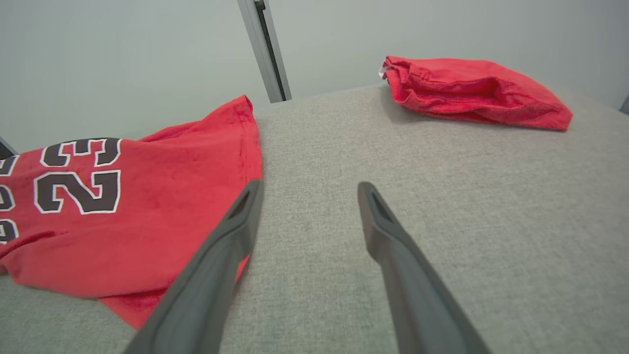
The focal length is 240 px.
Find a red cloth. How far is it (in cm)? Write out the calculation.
Pixel: (450, 89)
Endpoints: (389, 82), (558, 98)
Size in pixels = √((558 − 389)² + (98 − 82)²) = 170 px
Actual size ≈ 15.4 cm
Distance from the camera = focal length × actual size ÷ size in pixels = 240 × 15.4 ÷ 170 = 21.7 cm
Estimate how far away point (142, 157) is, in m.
0.226
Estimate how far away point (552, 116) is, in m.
0.202
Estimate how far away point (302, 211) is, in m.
0.182
